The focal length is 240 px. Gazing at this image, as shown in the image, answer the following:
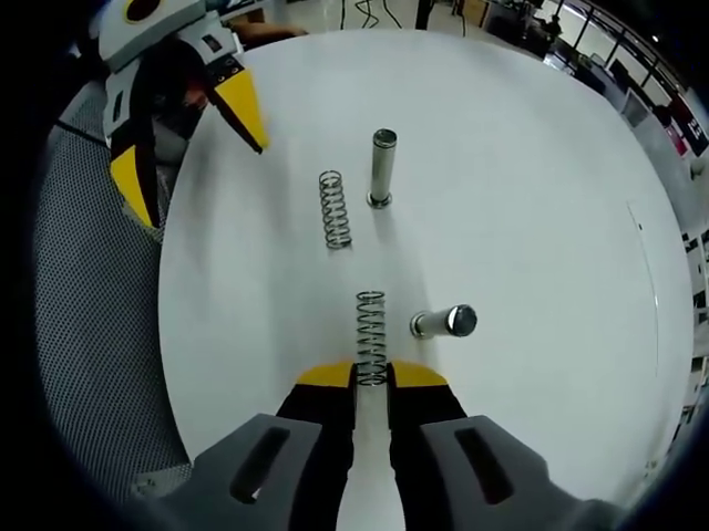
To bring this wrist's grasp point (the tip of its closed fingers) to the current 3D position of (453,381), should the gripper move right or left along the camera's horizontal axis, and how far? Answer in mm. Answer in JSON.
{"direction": "right", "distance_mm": 50}

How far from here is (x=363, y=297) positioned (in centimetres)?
13.6

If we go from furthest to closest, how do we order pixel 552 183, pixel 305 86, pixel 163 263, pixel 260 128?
pixel 305 86 > pixel 552 183 > pixel 163 263 > pixel 260 128

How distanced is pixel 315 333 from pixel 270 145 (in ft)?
0.529

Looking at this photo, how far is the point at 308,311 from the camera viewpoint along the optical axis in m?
0.134

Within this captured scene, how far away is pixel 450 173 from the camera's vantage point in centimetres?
16.4

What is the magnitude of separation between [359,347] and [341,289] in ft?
0.118

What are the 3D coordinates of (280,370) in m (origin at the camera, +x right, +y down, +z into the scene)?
(-0.048, 0.064, 0.123)

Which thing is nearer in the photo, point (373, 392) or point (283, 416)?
point (283, 416)

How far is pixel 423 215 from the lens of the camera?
152 mm

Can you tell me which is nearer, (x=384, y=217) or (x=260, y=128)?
(x=260, y=128)

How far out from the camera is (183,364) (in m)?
0.121

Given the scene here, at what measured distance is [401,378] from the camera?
0.295 feet

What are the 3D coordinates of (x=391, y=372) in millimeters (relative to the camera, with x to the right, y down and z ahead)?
(13, 51, 100)

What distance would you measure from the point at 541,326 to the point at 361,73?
0.315 metres

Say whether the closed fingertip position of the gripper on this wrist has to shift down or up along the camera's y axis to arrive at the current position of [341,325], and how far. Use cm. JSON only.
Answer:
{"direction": "up", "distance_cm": 2.6}

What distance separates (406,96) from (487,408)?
282 mm

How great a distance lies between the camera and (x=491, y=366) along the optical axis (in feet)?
0.395

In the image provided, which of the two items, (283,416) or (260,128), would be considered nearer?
(283,416)

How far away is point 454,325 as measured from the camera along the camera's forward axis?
7.5 centimetres

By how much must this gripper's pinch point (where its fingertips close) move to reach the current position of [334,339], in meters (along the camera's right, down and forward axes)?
(-0.020, -0.018, 0.003)

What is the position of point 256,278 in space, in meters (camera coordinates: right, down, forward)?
(-0.068, 0.010, 0.141)

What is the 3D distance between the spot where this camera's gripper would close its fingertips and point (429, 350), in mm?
36

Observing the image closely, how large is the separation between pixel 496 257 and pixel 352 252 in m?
0.098

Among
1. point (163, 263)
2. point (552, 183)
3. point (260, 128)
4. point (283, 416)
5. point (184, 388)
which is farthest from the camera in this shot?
point (552, 183)

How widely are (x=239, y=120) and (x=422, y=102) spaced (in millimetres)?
188

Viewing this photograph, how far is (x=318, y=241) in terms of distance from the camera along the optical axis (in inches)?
5.81
